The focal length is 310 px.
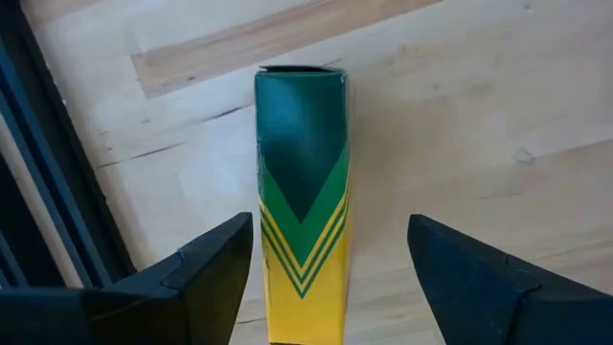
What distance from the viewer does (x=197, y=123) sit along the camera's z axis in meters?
0.176

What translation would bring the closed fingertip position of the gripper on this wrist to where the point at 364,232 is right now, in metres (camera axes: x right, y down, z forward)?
(0.022, 0.014, 0.070)

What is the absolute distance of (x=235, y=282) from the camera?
0.086m

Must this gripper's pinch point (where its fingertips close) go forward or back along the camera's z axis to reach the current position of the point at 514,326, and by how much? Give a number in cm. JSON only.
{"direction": "back", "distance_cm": 4.9}

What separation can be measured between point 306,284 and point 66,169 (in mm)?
158

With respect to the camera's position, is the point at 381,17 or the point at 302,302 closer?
the point at 302,302

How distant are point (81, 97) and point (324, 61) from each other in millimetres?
142

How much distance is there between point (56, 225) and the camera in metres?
0.179

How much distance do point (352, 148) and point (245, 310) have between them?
0.122m

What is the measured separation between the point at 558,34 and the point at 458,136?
65 millimetres

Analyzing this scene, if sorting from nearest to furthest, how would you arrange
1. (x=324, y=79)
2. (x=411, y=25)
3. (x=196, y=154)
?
(x=324, y=79), (x=411, y=25), (x=196, y=154)

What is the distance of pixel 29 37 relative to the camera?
0.560 feet

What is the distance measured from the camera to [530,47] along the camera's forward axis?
5.96 inches

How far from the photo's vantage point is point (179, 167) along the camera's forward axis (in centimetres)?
18.2

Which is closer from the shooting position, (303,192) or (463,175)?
(303,192)

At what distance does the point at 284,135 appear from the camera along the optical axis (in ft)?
0.324

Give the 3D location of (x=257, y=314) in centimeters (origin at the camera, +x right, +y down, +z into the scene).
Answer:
(-3.3, 8.8, 19.6)

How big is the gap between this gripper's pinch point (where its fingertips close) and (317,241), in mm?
9

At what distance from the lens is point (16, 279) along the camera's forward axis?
0.617 ft

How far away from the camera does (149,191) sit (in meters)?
0.187

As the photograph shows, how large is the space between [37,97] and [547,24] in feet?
0.880

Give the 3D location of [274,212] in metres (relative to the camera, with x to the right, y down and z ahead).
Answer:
(-0.012, 0.012, 0.105)

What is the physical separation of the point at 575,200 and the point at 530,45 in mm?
86

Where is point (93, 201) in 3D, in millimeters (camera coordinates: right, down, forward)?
(-129, 16, 185)

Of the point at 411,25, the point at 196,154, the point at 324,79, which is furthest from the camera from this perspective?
the point at 196,154

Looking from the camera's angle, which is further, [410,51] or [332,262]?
[410,51]

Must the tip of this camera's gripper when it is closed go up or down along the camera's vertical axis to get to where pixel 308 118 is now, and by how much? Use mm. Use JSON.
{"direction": "up", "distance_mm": 37}
